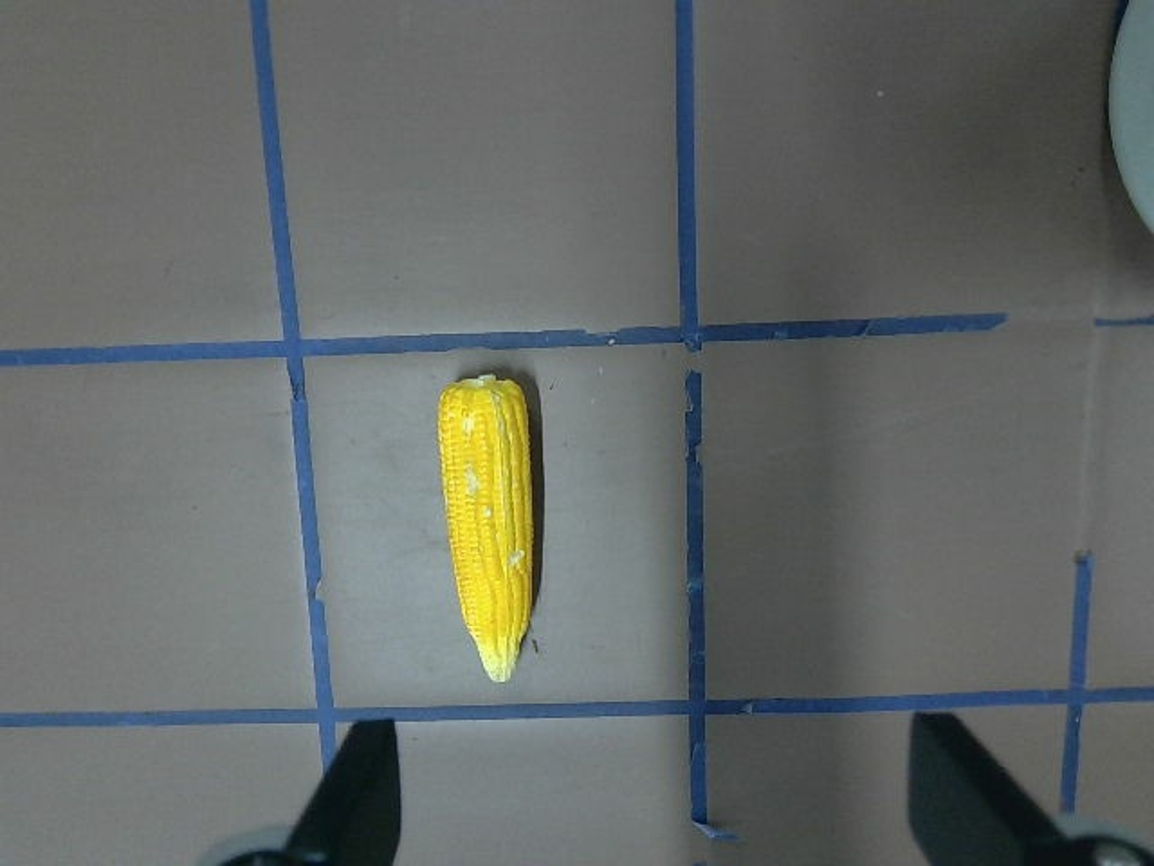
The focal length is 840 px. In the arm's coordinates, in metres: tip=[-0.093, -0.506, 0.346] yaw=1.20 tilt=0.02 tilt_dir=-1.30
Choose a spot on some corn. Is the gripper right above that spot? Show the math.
Corn: at (482, 419)
Spot straight below the gripper: (615, 458)
Offset right in the image: about -0.073 m
Offset up in the image: about 0.031 m
Image right, in the arm's axes = (cos(yaw), sin(yaw)) = (cos(1.20), sin(1.20)) = (0.362, 0.932)
Image up, in the arm's axes = (-sin(yaw), cos(yaw)) = (-0.932, 0.362)
Move = offset right * image right + offset up * image up = -0.073 * (0.362, 0.932) + 0.031 * (-0.932, 0.362) = (-0.055, -0.057) m
Target = tip + move = (-0.093, -0.506) + (-0.055, -0.057) = (-0.148, -0.563) m
Length of the move = sqrt((-0.055)^2 + (-0.057)^2) = 0.079 m
Lined up (within 0.02 m)? 0.079 >= 0.02, so no
